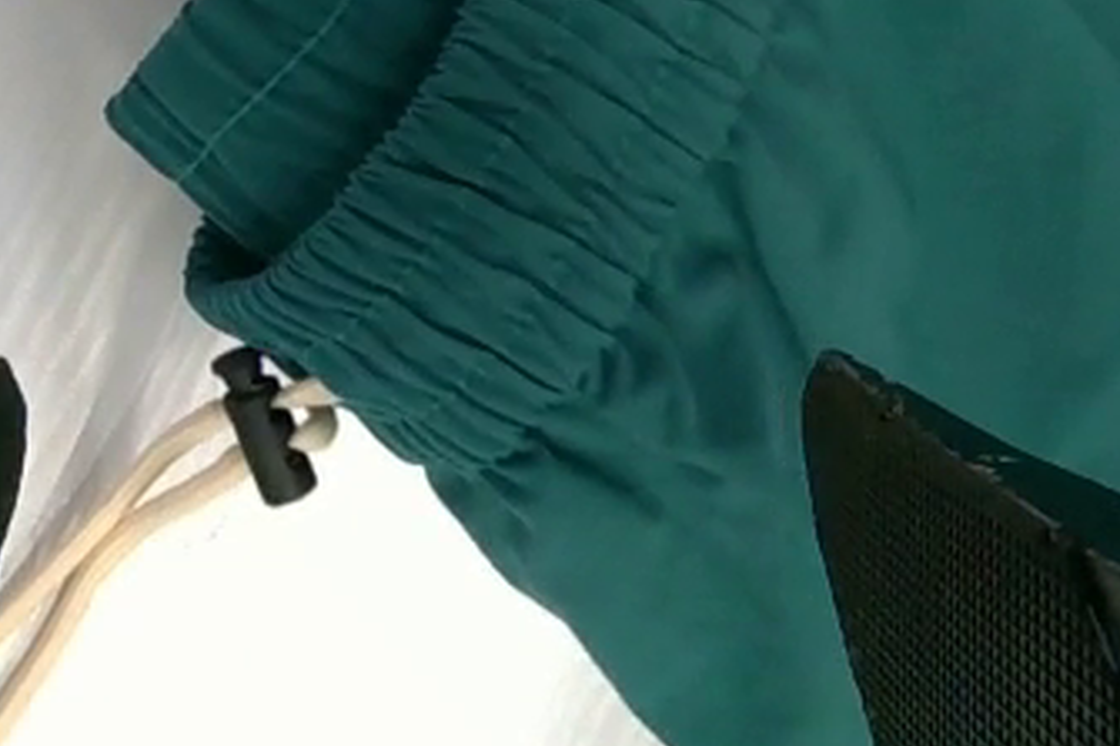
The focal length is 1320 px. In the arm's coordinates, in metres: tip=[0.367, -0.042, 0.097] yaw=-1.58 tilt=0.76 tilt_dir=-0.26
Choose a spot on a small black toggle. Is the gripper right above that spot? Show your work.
Small black toggle: at (262, 426)
Spot straight below the gripper: (324, 309)
Offset right in the image: about -0.008 m
Offset up in the image: about -0.022 m
Image right, in the arm's axes = (cos(yaw), sin(yaw)) = (cos(-1.58), sin(-1.58)) = (-0.009, -1.000)
Image up, in the arm's axes = (-sin(yaw), cos(yaw)) = (1.000, -0.009)
Move = offset right * image right + offset up * image up = -0.008 * (-0.009, -1.000) + (-0.022) * (1.000, -0.009) = (-0.022, 0.008) m
New position = tip + move = (0.367, -0.042) + (-0.022, 0.008) = (0.345, -0.034) m
Length of the move = sqrt((-0.022)^2 + 0.008^2) = 0.023 m
Lined up (within 0.02 m)? 0.023 >= 0.02, so no
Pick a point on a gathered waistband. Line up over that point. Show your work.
Gathered waistband: at (580, 58)
Spot straight below the gripper: (324, 309)
Offset right in the image: about 0.036 m
Offset up in the image: about 0.035 m
Image right, in the arm's axes = (cos(yaw), sin(yaw)) = (cos(-1.58), sin(-1.58)) = (-0.009, -1.000)
Image up, in the arm's axes = (-sin(yaw), cos(yaw)) = (1.000, -0.009)
Move = offset right * image right + offset up * image up = 0.036 * (-0.009, -1.000) + 0.035 * (1.000, -0.009) = (0.035, -0.036) m
New position = tip + move = (0.367, -0.042) + (0.035, -0.036) = (0.402, -0.078) m
Length of the move = sqrt(0.035^2 + (-0.036)^2) = 0.050 m
Already lined up (within 0.02 m)? 0.050 >= 0.02, so no
